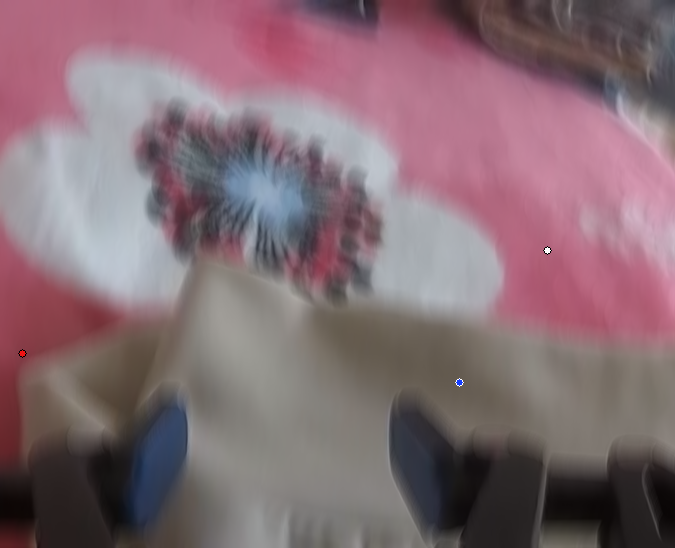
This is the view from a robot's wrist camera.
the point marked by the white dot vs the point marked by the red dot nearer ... point marked by the red dot
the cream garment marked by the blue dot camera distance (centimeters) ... 20.5
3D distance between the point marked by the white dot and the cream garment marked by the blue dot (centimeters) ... 18.7
